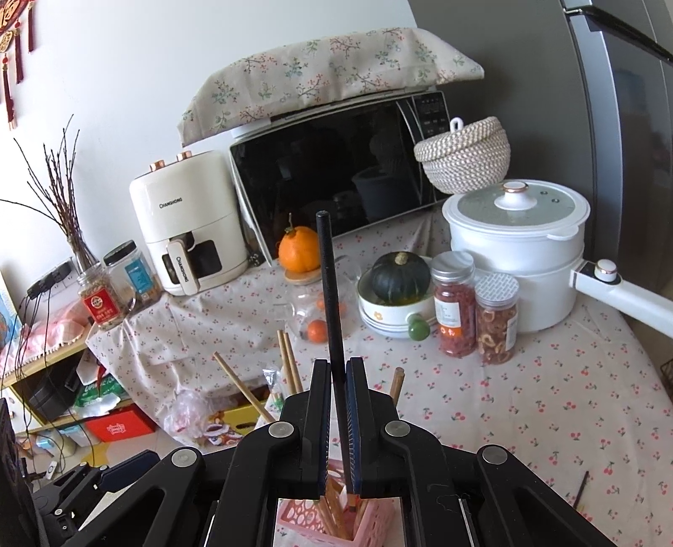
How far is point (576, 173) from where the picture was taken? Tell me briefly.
Looks like 481 millimeters.
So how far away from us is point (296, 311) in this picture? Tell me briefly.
539 millimeters or so.
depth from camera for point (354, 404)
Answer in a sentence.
Its depth is about 78 millimeters.
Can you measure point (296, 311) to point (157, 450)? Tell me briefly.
About 746 millimeters.
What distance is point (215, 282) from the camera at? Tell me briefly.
667 millimeters from the camera.
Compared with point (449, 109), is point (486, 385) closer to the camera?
yep
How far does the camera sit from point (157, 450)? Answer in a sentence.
Point (157, 450) sits about 781 millimeters away.
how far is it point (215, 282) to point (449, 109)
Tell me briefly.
roughly 815 millimeters
